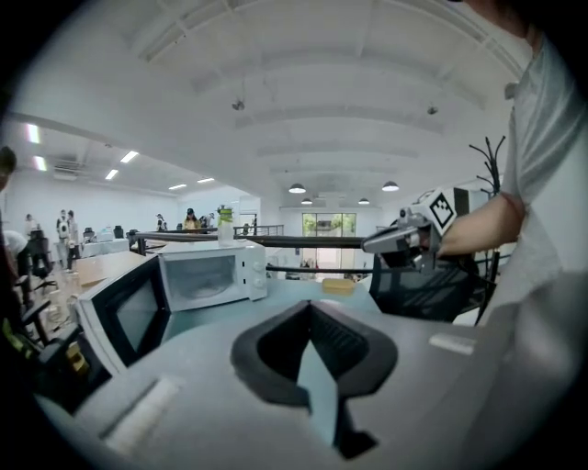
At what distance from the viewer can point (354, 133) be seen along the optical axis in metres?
3.330

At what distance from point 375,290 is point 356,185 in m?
6.500

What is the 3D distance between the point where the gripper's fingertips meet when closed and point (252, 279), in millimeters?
539

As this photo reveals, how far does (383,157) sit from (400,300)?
17.717ft

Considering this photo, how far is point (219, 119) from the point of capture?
2375 millimetres

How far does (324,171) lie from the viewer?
532.3 centimetres

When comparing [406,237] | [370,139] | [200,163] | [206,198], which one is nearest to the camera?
[406,237]

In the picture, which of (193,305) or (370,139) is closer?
(193,305)

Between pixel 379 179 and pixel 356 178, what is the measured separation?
1.124 metres

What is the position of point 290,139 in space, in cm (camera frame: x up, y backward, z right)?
(282.6, -373.2, -31.7)

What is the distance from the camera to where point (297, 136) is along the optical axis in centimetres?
357.3

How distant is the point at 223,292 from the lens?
0.559 meters

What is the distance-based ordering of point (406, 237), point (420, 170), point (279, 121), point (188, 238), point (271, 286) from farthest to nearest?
point (420, 170) → point (279, 121) → point (188, 238) → point (271, 286) → point (406, 237)

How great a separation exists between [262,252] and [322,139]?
4364 millimetres

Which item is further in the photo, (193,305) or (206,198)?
(206,198)

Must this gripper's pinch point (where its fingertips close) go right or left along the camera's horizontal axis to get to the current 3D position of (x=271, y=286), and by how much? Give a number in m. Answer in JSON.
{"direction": "left", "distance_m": 0.177}

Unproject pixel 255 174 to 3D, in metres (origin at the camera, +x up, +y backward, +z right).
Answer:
(2.134, -4.714, -1.657)

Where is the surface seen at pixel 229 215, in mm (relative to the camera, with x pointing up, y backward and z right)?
(79, -568, -317)

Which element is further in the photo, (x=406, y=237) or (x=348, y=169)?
(x=348, y=169)

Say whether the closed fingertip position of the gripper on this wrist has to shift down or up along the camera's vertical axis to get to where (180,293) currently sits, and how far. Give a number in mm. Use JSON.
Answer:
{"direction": "down", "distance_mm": 203}

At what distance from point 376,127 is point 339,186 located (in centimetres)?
345.0

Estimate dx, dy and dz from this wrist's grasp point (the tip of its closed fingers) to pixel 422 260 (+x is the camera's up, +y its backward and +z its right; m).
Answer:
(0.001, -0.102, 0.222)

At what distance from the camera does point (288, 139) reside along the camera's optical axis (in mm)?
3712

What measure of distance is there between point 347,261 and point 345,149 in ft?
16.998

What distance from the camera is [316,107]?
8.451 feet

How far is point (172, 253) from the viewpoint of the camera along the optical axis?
15.50 inches

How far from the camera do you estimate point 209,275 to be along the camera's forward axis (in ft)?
2.153
